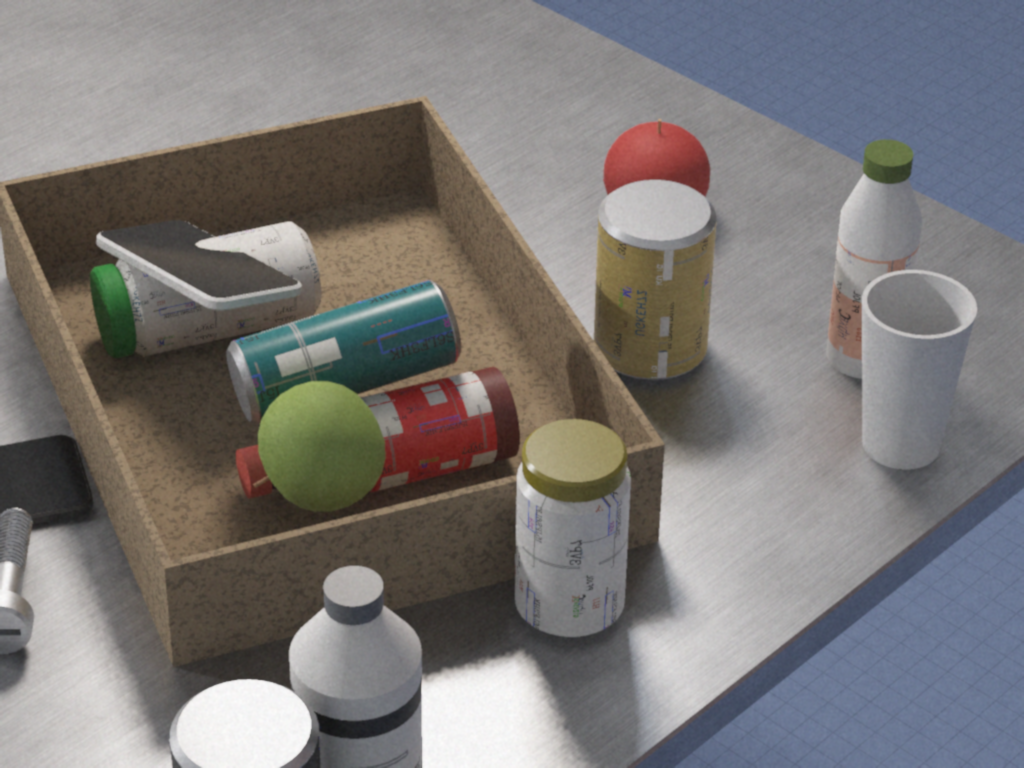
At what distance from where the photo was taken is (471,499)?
5.141 feet

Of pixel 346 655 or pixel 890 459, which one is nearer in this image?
pixel 346 655

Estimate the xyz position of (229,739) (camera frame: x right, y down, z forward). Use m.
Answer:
(-0.139, 0.175, 1.361)

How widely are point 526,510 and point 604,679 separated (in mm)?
108

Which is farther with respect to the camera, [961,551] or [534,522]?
[961,551]

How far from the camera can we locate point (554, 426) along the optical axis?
154.3 cm

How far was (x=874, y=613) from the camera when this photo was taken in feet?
8.671

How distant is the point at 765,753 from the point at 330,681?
1.165 m

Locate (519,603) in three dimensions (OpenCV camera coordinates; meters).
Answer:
(0.004, 0.126, 1.583)

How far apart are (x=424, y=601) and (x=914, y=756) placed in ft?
3.307

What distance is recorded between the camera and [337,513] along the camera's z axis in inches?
65.25

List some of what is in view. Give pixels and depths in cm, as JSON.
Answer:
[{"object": "jar", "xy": [572, 528], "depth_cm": 152.1}, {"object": "cup", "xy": [911, 363], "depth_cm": 163.9}]

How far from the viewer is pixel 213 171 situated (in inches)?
73.00

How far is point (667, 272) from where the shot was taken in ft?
5.608

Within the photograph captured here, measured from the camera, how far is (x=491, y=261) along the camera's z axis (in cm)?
181.7

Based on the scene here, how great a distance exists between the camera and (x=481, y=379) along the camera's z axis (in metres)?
1.669

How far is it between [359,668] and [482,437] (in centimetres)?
29.6

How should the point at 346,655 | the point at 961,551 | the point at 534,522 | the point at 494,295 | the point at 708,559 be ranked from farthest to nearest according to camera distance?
the point at 961,551, the point at 494,295, the point at 708,559, the point at 534,522, the point at 346,655
